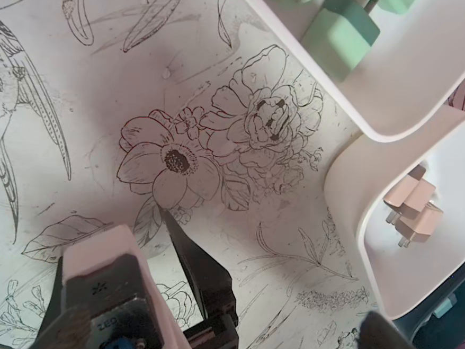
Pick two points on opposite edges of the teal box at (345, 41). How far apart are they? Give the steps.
Actual span ≈ 4.5 cm
Edges: (316, 16), (363, 57)
Span in the image = √((363 − 316)² + (57 − 16)²) = 62 px
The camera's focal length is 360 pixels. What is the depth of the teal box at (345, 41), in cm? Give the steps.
Distance = focal length × actual span / span in the image = 360 × 4.5 / 62 = 26.1 cm
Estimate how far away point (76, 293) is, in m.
0.13
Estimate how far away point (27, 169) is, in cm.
21.8
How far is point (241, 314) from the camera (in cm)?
39.4
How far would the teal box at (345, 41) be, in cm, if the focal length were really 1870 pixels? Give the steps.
Distance = focal length × actual span / span in the image = 1870 × 4.5 / 62 = 135.7 cm
